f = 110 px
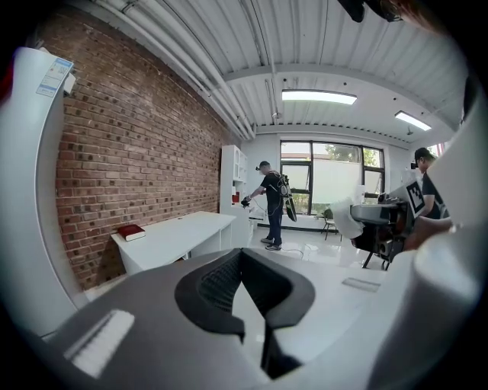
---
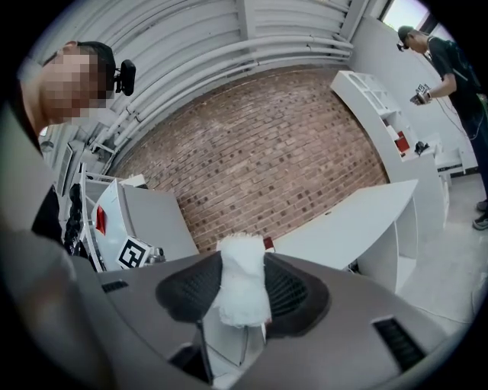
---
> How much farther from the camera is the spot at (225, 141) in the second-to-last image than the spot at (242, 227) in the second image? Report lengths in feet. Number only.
4.7
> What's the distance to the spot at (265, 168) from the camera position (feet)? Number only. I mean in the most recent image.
3.2
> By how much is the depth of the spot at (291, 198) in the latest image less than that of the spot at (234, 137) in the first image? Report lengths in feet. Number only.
6.4
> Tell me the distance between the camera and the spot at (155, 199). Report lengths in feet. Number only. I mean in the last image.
2.3
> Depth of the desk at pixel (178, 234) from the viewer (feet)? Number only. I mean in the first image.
2.7
